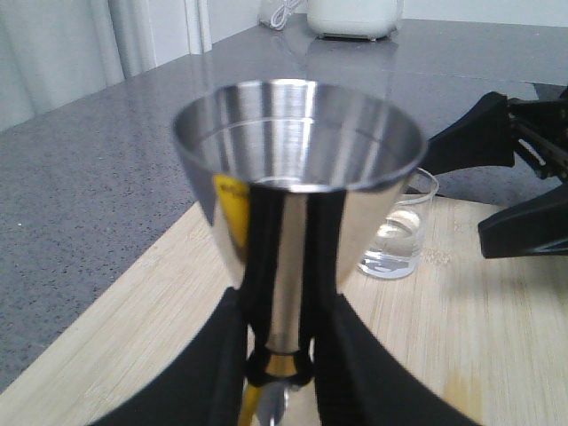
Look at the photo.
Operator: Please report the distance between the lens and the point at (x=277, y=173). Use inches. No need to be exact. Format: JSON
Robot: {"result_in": 4}
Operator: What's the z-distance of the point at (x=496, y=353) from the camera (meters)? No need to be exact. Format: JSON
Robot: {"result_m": 0.23}
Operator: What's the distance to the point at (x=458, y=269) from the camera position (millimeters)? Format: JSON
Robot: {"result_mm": 288}
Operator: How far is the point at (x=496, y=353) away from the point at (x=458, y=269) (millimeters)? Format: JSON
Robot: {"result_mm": 67}
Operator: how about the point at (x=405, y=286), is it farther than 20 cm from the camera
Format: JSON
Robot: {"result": true}
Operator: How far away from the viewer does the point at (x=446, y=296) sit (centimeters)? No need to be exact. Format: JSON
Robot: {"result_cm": 27}
